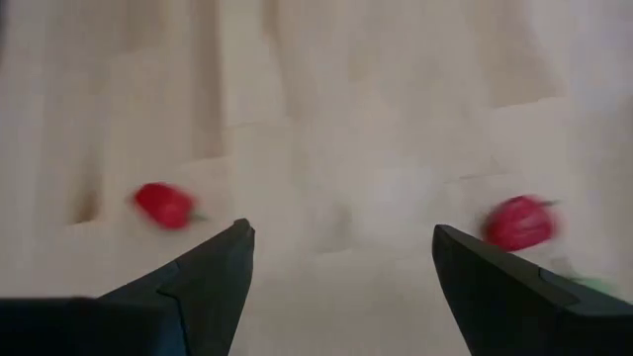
Question: Of the two, point [303, 273] and point [438, 74], which one is farther back?
Answer: point [438, 74]

Question: Is it point [448, 277] or point [222, 60] that's closer to the camera?
Answer: point [448, 277]

Question: Now find how far point [329, 274] is from point [448, 277].
Answer: 0.111m

